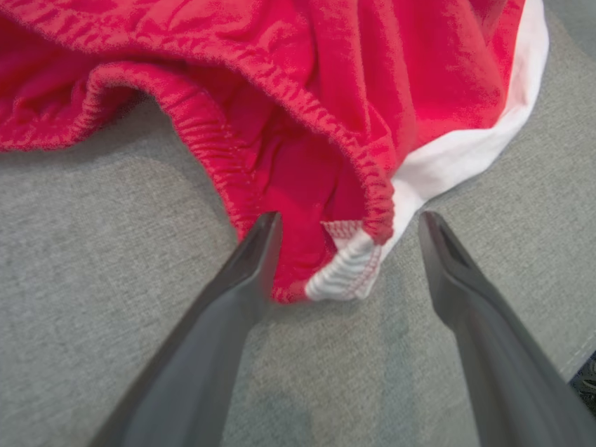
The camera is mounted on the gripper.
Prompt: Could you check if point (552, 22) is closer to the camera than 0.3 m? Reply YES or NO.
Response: YES.

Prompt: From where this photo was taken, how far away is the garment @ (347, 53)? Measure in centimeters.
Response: Around 10.6 cm.

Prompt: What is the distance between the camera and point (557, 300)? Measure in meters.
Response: About 0.138 m from the camera.

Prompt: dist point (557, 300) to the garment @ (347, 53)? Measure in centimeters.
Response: Around 13.7 cm.

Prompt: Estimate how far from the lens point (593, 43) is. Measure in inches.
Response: The depth is 7.7 in.

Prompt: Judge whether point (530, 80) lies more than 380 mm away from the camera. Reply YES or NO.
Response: NO.

